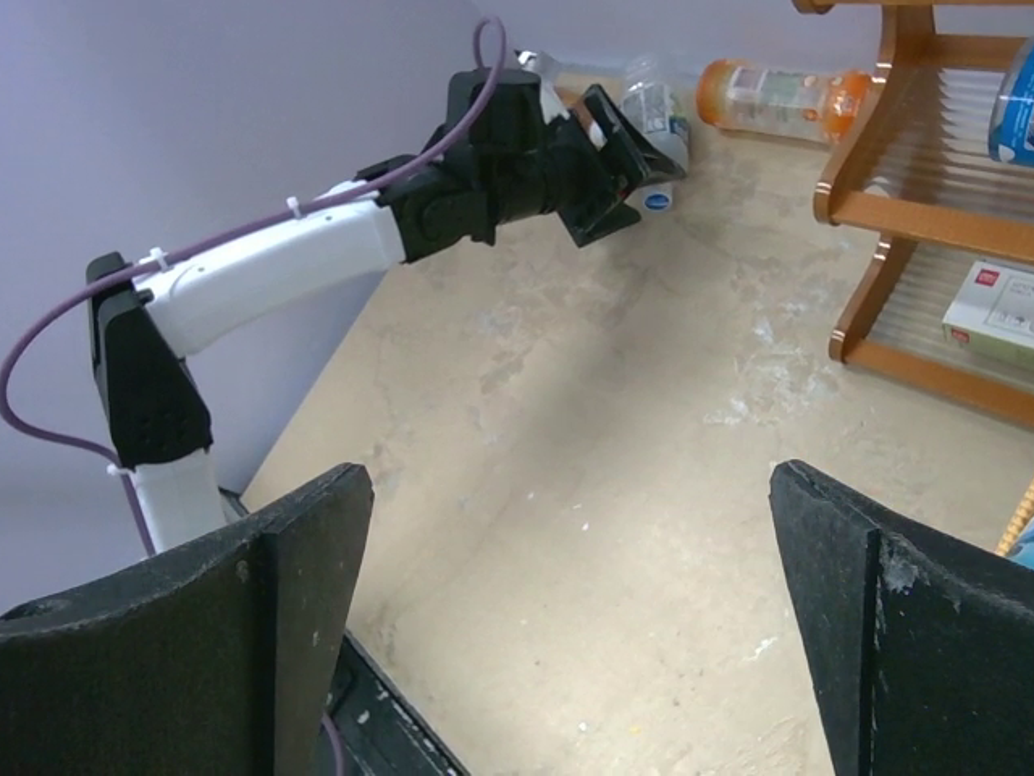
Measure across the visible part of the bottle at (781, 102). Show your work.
Real size ≈ 5.6 cm
Opposite edges: (779, 134), (785, 70)
Size in pixels = sqrt((785 - 779)^2 + (134 - 70)^2) = 64 px
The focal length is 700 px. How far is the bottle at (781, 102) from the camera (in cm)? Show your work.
Distance from the camera = focal length * real size / size in pixels = 700 * 5.6 / 64 = 61.2 cm
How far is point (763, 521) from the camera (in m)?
0.554
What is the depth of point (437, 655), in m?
0.661
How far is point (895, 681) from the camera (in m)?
0.092
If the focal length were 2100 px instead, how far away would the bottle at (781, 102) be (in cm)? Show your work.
Distance from the camera = focal length * real size / size in pixels = 2100 * 5.6 / 64 = 183.8 cm
